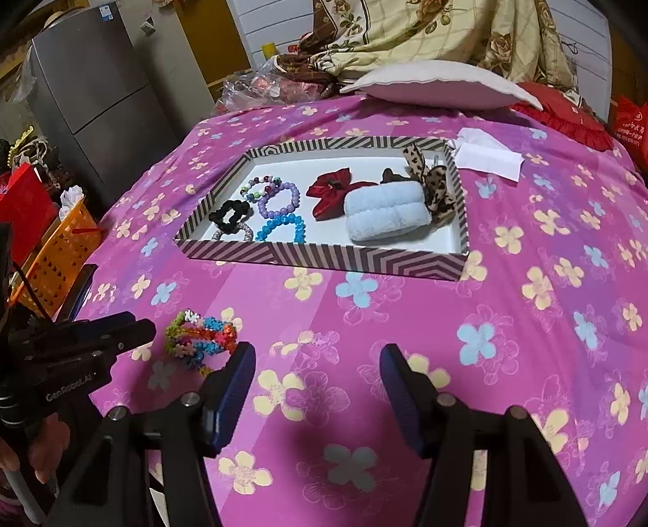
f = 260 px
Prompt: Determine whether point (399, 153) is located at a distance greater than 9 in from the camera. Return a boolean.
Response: True

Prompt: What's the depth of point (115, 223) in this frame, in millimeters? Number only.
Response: 504

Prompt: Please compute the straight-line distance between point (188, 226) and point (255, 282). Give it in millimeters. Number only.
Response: 139

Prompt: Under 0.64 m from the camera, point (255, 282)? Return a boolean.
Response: True

